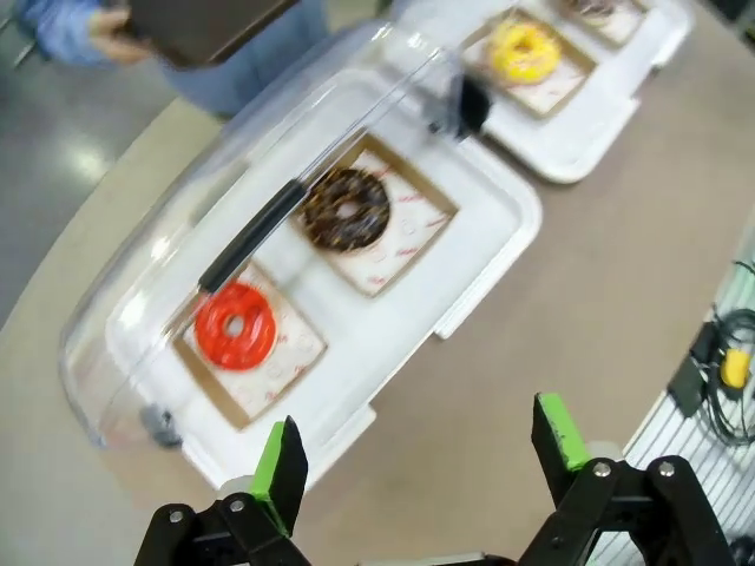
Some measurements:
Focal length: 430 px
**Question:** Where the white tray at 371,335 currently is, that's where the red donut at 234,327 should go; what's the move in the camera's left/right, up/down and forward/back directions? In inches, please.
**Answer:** right: 5.5, down: 0.3, forward: 0.5

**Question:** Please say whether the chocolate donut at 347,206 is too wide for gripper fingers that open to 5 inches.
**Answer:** no

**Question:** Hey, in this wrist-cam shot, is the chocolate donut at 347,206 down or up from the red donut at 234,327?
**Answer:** up

